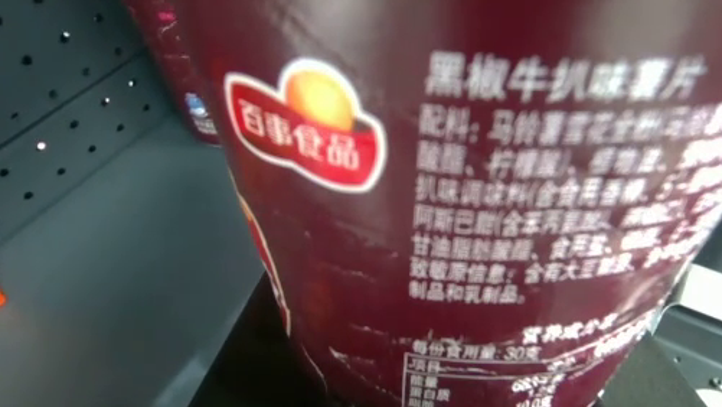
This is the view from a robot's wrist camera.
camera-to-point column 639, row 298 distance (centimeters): 4.9
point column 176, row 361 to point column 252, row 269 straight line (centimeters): 6.9
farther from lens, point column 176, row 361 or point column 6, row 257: point column 6, row 257
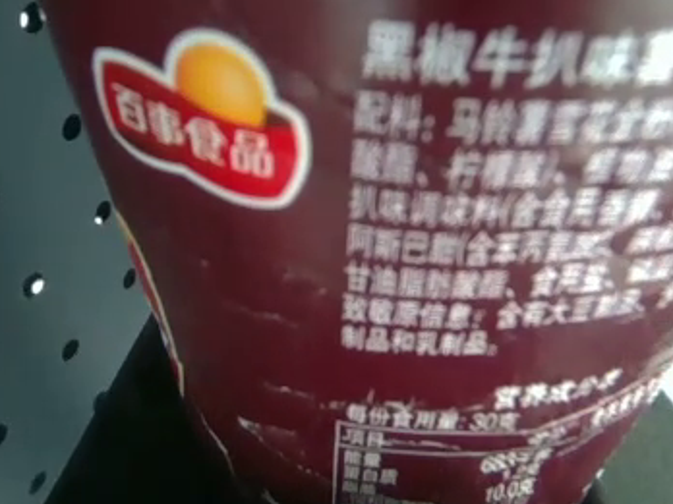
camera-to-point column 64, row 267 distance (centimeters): 15.2
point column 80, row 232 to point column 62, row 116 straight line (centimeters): 3.0
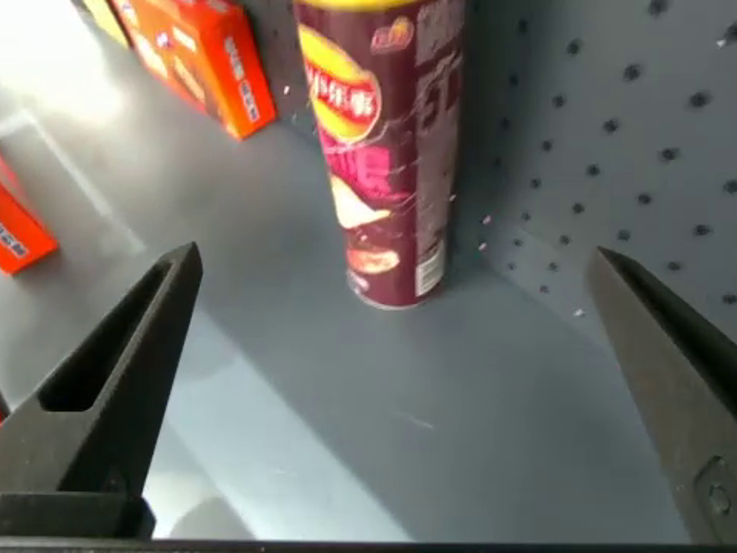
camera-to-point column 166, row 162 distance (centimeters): 45.3
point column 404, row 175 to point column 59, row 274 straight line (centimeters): 30.0
